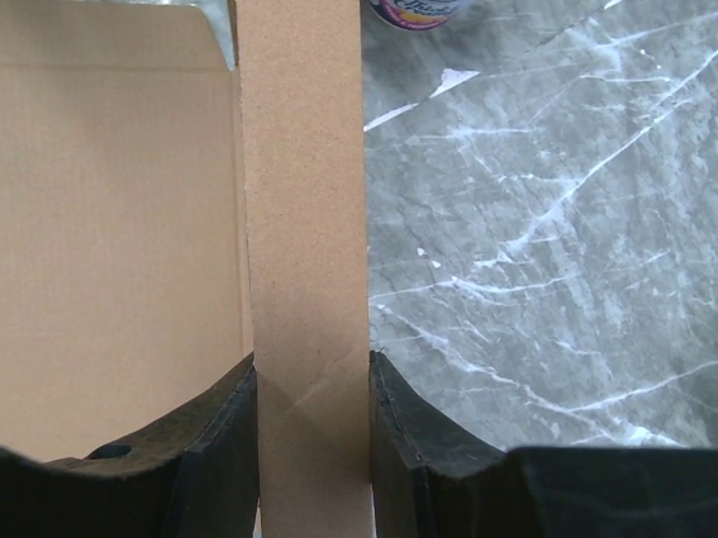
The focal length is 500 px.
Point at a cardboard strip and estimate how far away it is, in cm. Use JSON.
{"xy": [302, 66], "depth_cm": 11.6}
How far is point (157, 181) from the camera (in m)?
0.24
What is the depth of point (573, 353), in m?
0.28
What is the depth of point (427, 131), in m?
0.26
